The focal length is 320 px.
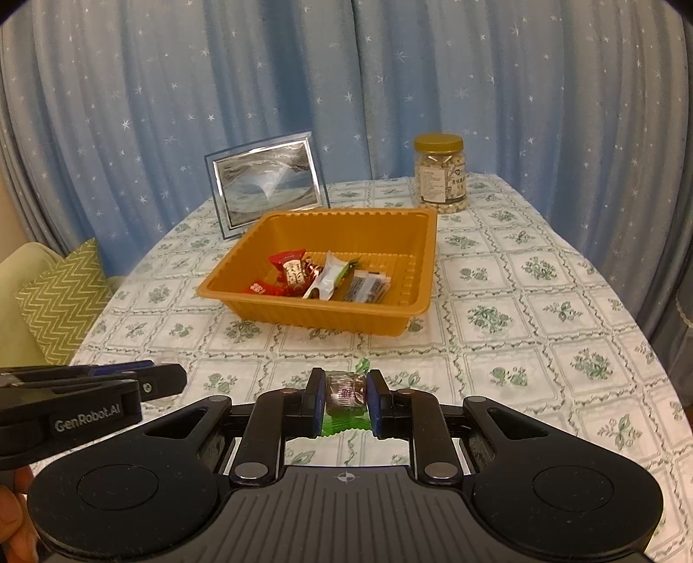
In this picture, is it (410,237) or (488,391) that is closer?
(488,391)

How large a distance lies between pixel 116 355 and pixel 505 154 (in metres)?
0.996

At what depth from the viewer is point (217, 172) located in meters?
0.551

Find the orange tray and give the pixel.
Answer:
[303,316]

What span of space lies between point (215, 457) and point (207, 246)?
60.3 centimetres

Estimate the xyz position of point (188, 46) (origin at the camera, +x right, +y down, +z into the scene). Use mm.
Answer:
(-418, -672, 585)

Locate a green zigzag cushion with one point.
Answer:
(61,299)

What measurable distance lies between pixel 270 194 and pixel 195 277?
0.212m

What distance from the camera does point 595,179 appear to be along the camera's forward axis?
2.173 ft

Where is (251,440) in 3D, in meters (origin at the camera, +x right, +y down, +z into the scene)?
(-0.021, 0.032, 0.067)

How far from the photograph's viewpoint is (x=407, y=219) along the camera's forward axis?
1.446 feet

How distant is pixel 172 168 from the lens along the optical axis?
0.825 m

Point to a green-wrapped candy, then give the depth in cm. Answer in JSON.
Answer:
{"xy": [345, 392], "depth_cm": 12.2}

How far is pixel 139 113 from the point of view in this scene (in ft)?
2.312

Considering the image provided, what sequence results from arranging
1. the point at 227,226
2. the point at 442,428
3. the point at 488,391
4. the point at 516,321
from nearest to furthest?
the point at 442,428 < the point at 488,391 < the point at 516,321 < the point at 227,226

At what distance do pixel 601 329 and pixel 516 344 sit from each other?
0.122m

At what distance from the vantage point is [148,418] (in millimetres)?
296

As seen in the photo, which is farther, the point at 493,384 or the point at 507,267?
the point at 507,267

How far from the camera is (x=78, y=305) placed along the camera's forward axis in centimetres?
76.6

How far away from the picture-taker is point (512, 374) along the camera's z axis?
0.284m
